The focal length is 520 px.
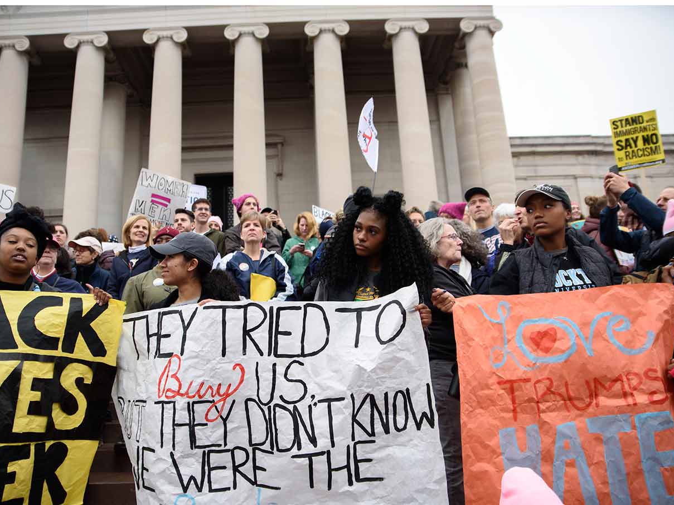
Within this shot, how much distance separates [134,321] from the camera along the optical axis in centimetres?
345

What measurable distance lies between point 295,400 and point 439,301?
3.70 feet

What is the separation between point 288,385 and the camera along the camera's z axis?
10.3 ft

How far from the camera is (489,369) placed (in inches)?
129

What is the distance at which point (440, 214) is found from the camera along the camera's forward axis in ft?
27.0

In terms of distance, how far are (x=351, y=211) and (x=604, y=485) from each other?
7.76 feet

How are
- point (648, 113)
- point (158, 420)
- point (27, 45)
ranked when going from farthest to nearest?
point (27, 45) → point (648, 113) → point (158, 420)

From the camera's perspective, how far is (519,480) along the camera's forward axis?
152cm

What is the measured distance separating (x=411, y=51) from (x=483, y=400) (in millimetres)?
16420

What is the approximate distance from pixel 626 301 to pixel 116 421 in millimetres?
4509

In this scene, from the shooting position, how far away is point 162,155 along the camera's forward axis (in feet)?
52.3

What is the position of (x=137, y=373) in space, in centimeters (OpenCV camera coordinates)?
(-128, 78, 330)

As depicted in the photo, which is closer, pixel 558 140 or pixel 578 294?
pixel 578 294

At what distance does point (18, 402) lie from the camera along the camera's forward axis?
10.1 ft

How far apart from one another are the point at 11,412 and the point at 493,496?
2.85 m

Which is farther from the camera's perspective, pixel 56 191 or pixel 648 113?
pixel 56 191

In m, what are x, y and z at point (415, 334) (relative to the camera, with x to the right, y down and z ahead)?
(0.48, 0.51, 3.24)

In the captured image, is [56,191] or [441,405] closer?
[441,405]

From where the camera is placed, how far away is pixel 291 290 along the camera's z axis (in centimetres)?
567

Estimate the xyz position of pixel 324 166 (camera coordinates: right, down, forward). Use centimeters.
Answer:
(-40, -262, 1585)

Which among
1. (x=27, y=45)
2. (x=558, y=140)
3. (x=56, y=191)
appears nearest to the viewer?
(x=27, y=45)

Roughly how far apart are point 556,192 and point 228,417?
2.80m

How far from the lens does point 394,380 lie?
316 cm
